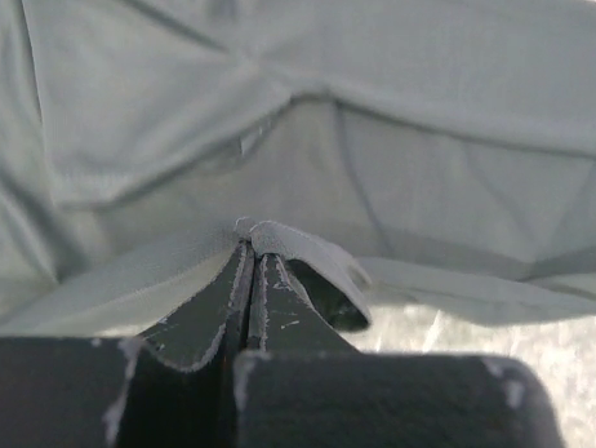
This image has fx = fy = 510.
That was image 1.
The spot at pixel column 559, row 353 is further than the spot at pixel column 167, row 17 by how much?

13 cm

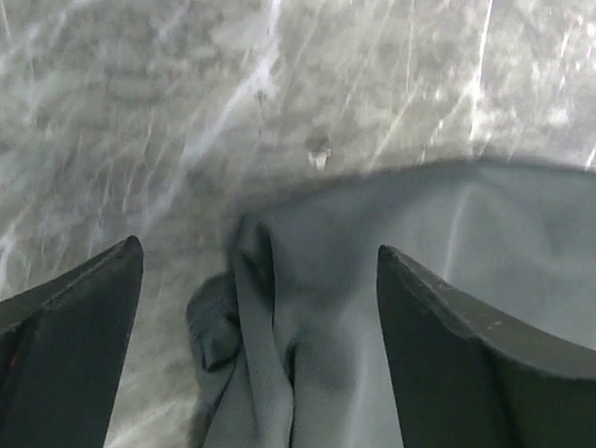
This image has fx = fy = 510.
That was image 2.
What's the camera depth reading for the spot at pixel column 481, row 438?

8 cm

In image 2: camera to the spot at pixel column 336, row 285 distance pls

18 cm

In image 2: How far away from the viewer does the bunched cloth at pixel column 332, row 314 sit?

18 cm

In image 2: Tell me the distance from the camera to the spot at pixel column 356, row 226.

18 cm

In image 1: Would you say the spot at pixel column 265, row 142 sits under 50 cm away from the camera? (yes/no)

yes

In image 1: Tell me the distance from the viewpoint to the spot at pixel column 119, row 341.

4 cm

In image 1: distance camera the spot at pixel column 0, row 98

26 cm

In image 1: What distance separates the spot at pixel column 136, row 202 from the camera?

29 cm

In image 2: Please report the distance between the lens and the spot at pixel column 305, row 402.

19 cm

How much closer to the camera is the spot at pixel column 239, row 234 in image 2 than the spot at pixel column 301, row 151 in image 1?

14 cm

